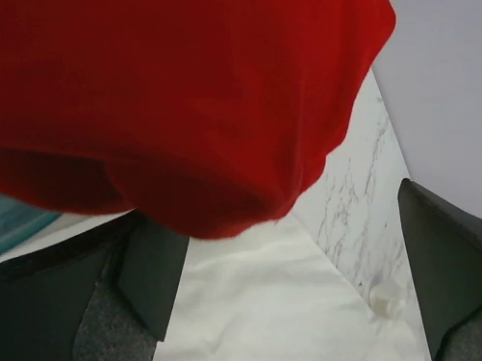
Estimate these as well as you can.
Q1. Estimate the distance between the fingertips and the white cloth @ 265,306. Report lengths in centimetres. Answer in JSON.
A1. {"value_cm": 20.0}

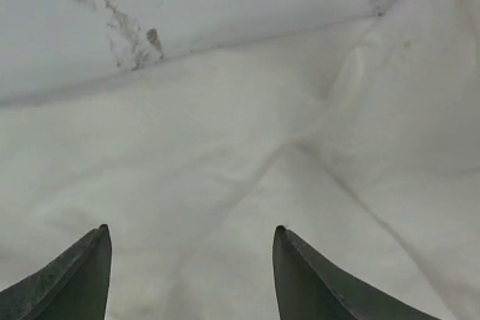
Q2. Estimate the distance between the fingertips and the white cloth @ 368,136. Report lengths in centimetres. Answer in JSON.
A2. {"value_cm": 14.2}

